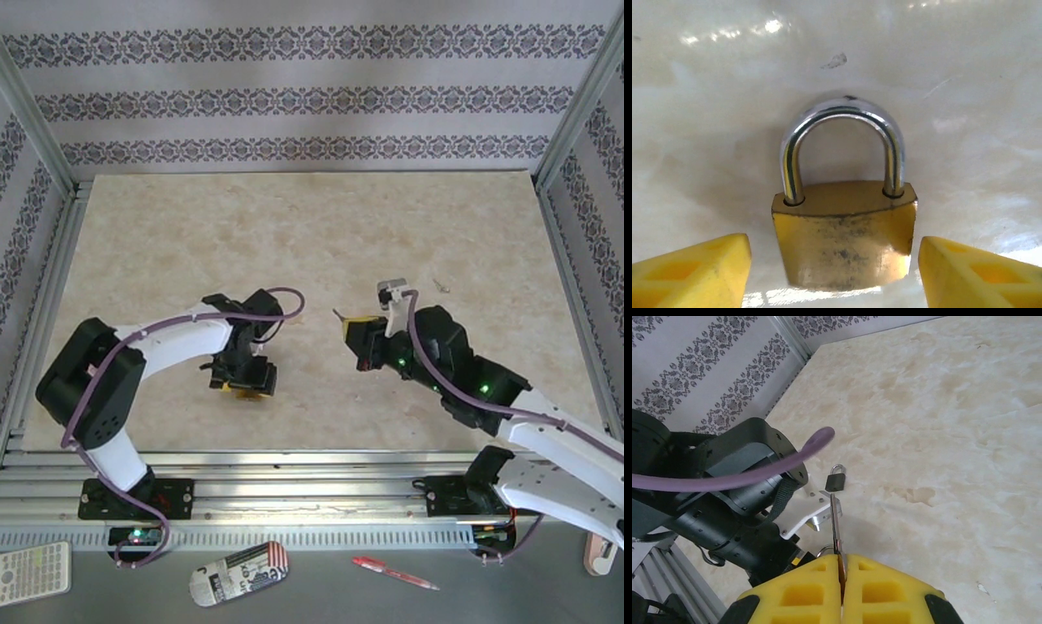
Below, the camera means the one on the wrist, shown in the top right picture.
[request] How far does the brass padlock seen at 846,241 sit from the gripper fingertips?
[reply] 1.3 centimeters
